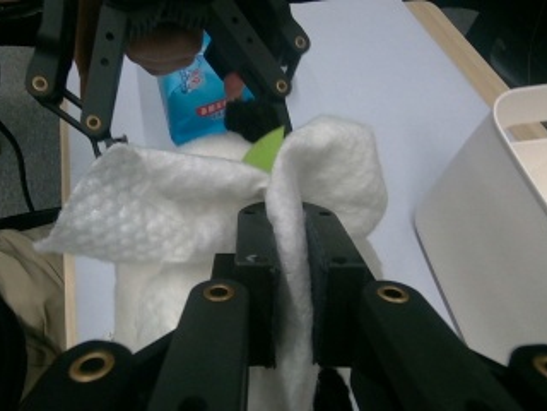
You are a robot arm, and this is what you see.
### how far past the white wipe located at 166,206 is the surface at 35,204, depth-wise
about 38.9 inches

### What distance separates the surface at 303,146 from the camera?
about 3.8 inches

### Find the distance between the surface at 474,86 and the camera.
about 20.1 inches

### From the camera, how far is the surface at 43,208?
about 43.2 inches

### The white wipe located at 166,206 to the surface at 303,146, how far?
about 1.8 inches

